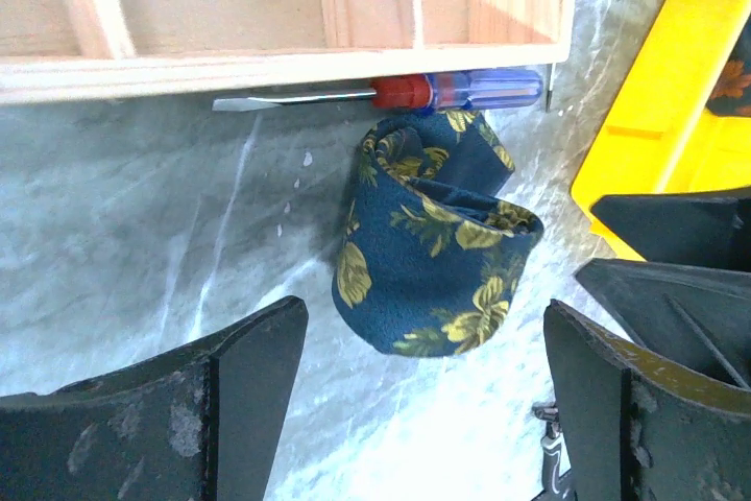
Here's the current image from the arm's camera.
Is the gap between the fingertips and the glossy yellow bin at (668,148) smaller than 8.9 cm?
no
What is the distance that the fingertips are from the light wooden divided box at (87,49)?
10.6 cm
